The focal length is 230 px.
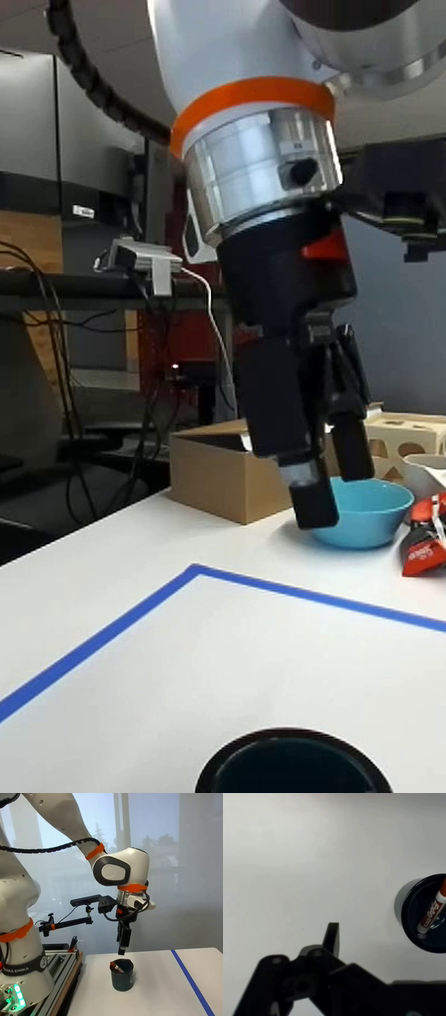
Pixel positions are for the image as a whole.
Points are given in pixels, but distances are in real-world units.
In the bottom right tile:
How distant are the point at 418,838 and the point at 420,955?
0.651ft

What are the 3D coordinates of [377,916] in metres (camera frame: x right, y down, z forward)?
(0.073, 0.021, 0.382)

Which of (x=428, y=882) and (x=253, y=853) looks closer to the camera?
(x=428, y=882)

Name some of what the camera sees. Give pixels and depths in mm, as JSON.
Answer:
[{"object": "marker", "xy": [436, 905], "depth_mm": 291}, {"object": "counter", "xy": [295, 870], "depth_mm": 387}]

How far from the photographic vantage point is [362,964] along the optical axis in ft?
1.293

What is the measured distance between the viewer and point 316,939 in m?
0.396

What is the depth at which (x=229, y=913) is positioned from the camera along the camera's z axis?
0.406 m

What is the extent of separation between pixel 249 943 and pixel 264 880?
0.113 m

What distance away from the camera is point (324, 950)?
0.393ft

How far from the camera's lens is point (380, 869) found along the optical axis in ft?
1.224

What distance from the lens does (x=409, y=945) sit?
0.383m

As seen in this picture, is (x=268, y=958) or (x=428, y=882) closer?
(x=268, y=958)

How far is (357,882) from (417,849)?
0.113 m

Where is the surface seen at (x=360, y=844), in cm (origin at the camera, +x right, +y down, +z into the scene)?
(4.3, -9.8, 37.2)

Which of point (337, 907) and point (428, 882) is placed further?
point (337, 907)

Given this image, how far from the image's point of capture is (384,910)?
379mm

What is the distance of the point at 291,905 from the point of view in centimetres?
39.4

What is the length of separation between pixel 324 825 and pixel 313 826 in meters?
0.017
